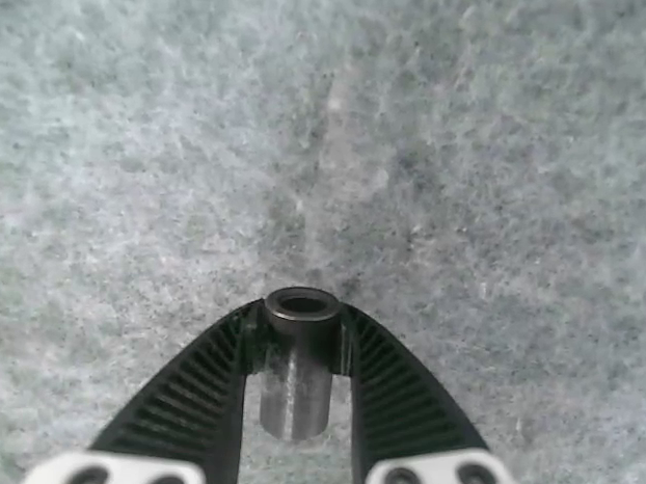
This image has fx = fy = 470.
### Please report the distance between the lens and the spot at pixel <453, 392>.
roughly 149 millimeters

### Please report the distance between the lens and the dark sleeve near <298, 376>.
roughly 118 millimeters

### Please report the distance between the lens and the spot at pixel <119, 27>.
roughly 116 millimeters

### Please report the distance between the lens and the spot at pixel <200, 185>.
roughly 129 millimeters

### Please report the distance between the lens and the spot at pixel <258, 53>.
roughly 117 millimeters

### Please report the distance between the lens and the spot at pixel <29, 90>.
roughly 122 millimeters

### What distance is there between the dark sleeve near <298, 376> and the spot at pixel <453, 392>?
roughly 58 millimeters

### Need depth of the spot at pixel <218, 469> from the camera.
roughly 79 millimeters

